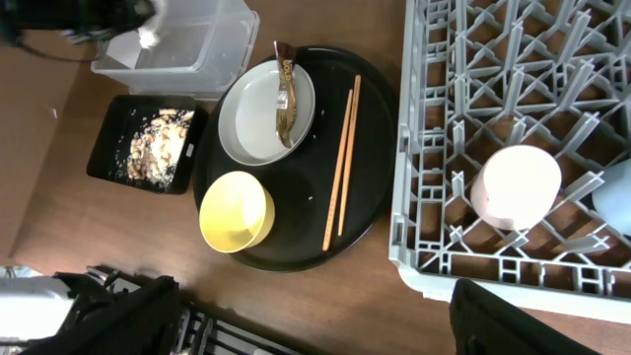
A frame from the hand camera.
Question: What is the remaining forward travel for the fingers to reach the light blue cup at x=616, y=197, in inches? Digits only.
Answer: 6.9

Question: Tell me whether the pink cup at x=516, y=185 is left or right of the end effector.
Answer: right

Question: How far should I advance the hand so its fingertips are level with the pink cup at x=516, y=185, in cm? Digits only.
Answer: 17.4

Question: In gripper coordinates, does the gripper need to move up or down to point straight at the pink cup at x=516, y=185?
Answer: down

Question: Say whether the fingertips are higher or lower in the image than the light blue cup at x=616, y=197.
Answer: lower

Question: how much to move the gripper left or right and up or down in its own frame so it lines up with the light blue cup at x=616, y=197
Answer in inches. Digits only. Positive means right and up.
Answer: [10.4, -2.4]

